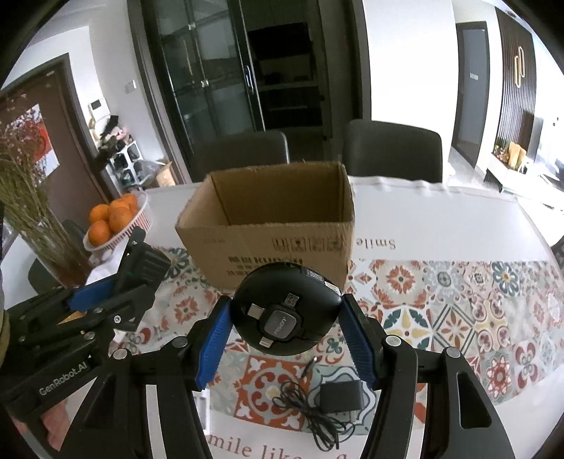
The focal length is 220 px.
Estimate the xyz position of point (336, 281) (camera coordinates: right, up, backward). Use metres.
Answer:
(0.076, -0.056, -0.312)

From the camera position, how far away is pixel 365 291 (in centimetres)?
33.4

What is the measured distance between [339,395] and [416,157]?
2.474ft

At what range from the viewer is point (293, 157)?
88.15 inches

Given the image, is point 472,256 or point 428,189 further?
point 428,189

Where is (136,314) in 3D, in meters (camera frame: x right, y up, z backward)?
(-0.104, -0.050, -0.120)

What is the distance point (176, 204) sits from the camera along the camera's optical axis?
2.035 ft

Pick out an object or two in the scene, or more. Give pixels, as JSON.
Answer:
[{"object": "round black puck-shaped cable reel", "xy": [286, 311]}]

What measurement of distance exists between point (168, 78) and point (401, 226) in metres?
1.81

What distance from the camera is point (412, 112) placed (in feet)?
3.28

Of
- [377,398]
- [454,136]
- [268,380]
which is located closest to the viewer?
[377,398]

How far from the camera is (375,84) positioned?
0.94 meters

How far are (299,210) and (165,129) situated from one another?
163.7 centimetres

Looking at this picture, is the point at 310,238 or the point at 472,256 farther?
the point at 472,256

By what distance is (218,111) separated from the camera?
4.411 ft

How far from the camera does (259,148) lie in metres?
0.64

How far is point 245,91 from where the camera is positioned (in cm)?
120.8

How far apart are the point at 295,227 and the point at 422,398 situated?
11.52 inches
